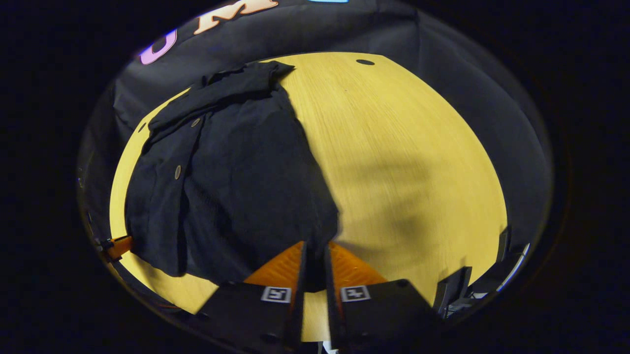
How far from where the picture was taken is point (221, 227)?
0.472ft

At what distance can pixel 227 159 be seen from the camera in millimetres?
173

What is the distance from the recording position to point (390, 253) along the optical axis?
125 mm

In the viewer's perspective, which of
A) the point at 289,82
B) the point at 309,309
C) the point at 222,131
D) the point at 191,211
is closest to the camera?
the point at 309,309

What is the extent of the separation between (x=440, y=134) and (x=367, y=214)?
7.24 inches

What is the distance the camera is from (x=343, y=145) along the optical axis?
170mm

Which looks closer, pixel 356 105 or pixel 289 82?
pixel 356 105

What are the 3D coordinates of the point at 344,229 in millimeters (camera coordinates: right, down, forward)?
(30, 37, 139)

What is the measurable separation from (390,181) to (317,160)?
80mm

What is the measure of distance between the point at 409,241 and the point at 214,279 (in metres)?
0.204

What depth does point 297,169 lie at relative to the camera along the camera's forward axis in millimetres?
160

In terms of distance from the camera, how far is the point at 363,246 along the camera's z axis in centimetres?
13.1

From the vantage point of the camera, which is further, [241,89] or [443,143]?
[241,89]

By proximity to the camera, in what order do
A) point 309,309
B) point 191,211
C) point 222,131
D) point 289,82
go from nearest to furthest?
1. point 309,309
2. point 191,211
3. point 222,131
4. point 289,82

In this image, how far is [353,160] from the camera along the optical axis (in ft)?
0.533

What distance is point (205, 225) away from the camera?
14.3 centimetres

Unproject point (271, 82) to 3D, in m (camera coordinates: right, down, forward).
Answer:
(-0.067, -0.218, 0.217)

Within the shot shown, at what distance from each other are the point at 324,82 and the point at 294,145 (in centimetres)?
18.4

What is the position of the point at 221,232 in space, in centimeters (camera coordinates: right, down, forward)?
(-8.9, 4.6, 14.1)

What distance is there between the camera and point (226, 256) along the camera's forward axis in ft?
0.435

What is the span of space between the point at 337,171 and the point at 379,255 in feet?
0.331

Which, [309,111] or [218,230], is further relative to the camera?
[309,111]

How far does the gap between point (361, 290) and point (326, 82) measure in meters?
0.330
